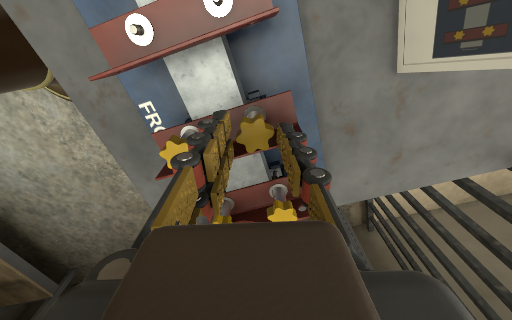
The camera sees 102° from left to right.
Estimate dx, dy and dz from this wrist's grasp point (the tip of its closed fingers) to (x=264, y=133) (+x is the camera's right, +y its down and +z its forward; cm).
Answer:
(0.9, -0.9, 0.7)

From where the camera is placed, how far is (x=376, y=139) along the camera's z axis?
30.1 cm

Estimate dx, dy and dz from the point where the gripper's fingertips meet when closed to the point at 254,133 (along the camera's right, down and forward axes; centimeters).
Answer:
(0.0, -0.9, 0.7)

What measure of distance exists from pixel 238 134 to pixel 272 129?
0.096 ft

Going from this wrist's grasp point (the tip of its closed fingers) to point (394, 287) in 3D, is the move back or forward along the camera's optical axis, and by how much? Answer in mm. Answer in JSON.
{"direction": "back", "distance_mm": 124}

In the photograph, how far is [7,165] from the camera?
1313 mm

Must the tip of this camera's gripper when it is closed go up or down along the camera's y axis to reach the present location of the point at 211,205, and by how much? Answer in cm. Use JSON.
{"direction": "down", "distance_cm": 4.3}

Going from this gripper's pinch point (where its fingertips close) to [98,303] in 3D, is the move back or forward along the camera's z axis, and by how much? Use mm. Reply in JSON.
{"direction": "back", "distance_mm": 125}

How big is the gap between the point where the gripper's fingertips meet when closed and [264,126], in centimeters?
1.7

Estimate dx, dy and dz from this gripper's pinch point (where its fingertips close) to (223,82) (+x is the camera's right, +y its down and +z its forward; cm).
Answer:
(-3.1, -6.5, 4.2)

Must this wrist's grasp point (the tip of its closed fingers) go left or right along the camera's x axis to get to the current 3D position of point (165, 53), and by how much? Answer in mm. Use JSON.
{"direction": "left", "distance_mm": 69}

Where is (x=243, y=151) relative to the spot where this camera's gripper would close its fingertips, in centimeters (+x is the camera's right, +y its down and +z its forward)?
(-1.1, 0.5, 4.3)

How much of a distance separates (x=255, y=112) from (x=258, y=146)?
0.05 m

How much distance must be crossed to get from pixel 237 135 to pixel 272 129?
0.03 meters

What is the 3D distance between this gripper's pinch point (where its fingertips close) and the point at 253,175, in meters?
0.10

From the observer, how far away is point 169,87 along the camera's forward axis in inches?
10.06

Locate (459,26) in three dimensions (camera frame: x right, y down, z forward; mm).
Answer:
(184, -121, 189)

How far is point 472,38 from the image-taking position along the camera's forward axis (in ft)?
0.61

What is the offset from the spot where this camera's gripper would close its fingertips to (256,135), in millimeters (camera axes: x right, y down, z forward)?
(2, -7, 8)

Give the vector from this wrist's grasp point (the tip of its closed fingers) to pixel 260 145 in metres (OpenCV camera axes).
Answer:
(0.005, 0.001, 0.013)
